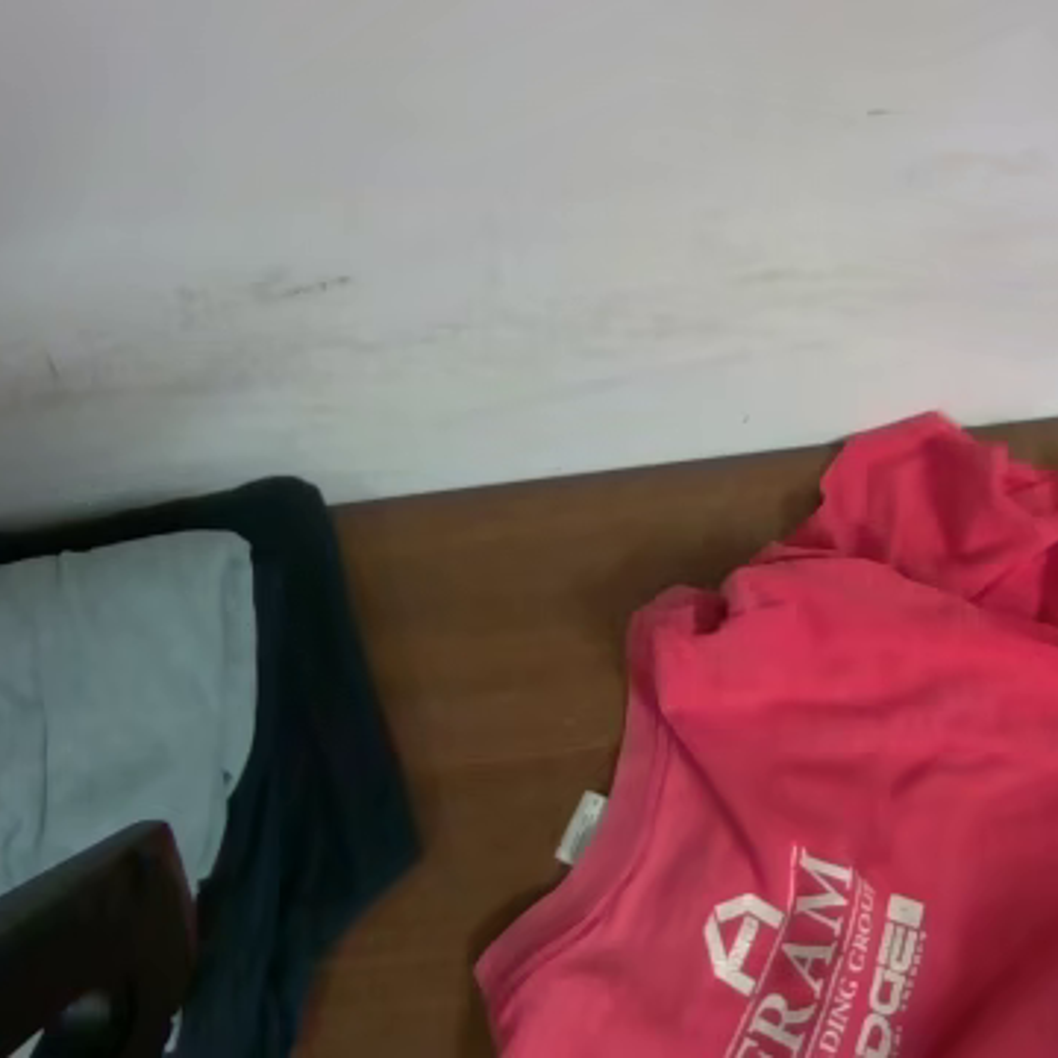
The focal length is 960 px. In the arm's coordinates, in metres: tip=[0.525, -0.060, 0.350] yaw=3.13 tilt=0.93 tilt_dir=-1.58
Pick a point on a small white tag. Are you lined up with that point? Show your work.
Small white tag: at (586, 818)
Going straight down, the gripper lands at: (648, 985)
Error right in the image ≈ -0.031 m
Error up in the image ≈ 0.072 m
Image right, in the arm's axes = (cos(yaw), sin(yaw)) = (cos(3.13), sin(3.13)) = (-1.000, 0.012)
Image up, in the arm's axes = (-sin(yaw), cos(yaw)) = (-0.012, -1.000)
Move = error right · image right + error up · image up = -0.031 · (-1.000, 0.012) + 0.072 · (-0.012, -1.000) = (0.030, -0.072) m
New position = tip + move = (0.525, -0.060) + (0.030, -0.072) = (0.555, -0.132) m
Distance to move = √(0.030² + (-0.072)²) = 0.078 m
Lined up (within 0.02 m)? 0.078 ≥ 0.02, so no
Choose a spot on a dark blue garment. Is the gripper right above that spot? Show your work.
Dark blue garment: at (318, 847)
Going straight down, the gripper lands at: (648, 985)
Error right in the image ≈ -0.147 m
Error up in the image ≈ 0.053 m
Image right, in the arm's axes = (cos(yaw), sin(yaw)) = (cos(3.13), sin(3.13)) = (-1.000, 0.012)
Image up, in the arm's axes = (-sin(yaw), cos(yaw)) = (-0.012, -1.000)
Move = error right · image right + error up · image up = -0.147 · (-1.000, 0.012) + 0.053 · (-0.012, -1.000) = (0.146, -0.055) m
New position = tip + move = (0.525, -0.060) + (0.146, -0.055) = (0.671, -0.115) m
Distance to move = √(0.146² + (-0.055)²) = 0.156 m
Lined up (within 0.02 m)? 0.156 ≥ 0.02, so no
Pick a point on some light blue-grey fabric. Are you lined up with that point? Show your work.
Light blue-grey fabric: at (30, 703)
Going straight down, the gripper lands at: (648, 985)
Error right in the image ≈ -0.248 m
Error up in the image ≈ 0.095 m
Image right, in the arm's axes = (cos(yaw), sin(yaw)) = (cos(3.13), sin(3.13)) = (-1.000, 0.012)
Image up, in the arm's axes = (-sin(yaw), cos(yaw)) = (-0.012, -1.000)
Move = error right · image right + error up · image up = -0.248 · (-1.000, 0.012) + 0.095 · (-0.012, -1.000) = (0.247, -0.098) m
New position = tip + move = (0.525, -0.060) + (0.247, -0.098) = (0.772, -0.158) m
Distance to move = √(0.247² + (-0.098)²) = 0.266 m
Lined up (within 0.02 m)? 0.266 ≥ 0.02, so no
